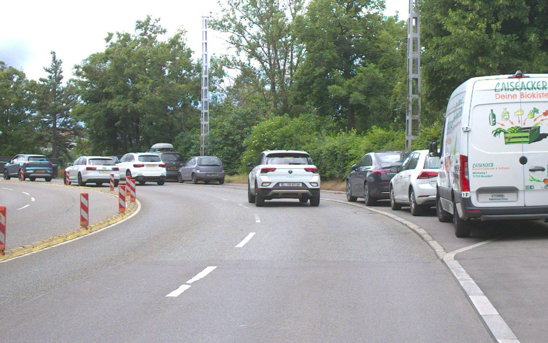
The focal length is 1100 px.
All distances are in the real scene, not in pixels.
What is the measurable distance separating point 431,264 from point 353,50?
36920mm

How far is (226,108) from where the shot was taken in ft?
213

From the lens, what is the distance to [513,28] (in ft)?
112

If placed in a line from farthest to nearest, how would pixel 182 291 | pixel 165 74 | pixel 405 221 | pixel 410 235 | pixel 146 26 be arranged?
pixel 146 26
pixel 165 74
pixel 405 221
pixel 410 235
pixel 182 291

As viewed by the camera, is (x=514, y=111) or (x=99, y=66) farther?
(x=99, y=66)

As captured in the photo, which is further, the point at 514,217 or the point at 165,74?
the point at 165,74

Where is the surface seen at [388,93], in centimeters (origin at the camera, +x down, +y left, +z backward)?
(-345, -509, -4882)

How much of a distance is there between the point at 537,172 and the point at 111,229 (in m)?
8.66

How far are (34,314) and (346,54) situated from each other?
133 ft

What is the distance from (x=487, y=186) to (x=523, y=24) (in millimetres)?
18357

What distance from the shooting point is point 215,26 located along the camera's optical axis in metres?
61.3

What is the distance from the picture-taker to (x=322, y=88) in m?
50.5

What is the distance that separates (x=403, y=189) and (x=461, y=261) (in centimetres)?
1163

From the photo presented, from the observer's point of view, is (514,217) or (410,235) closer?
(514,217)

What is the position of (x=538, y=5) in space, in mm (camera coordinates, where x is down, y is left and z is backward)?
(-5013, -8048, -33440)

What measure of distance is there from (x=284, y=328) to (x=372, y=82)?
132ft

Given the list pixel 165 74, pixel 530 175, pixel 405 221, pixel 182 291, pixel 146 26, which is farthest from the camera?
pixel 146 26

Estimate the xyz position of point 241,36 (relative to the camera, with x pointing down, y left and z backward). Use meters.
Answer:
(-8.45, 2.07, -69.17)

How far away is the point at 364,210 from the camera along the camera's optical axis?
2829 centimetres

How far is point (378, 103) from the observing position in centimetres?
4883

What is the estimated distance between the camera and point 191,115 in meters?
64.2

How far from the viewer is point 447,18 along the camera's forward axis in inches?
1317

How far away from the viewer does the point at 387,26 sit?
50.8 m
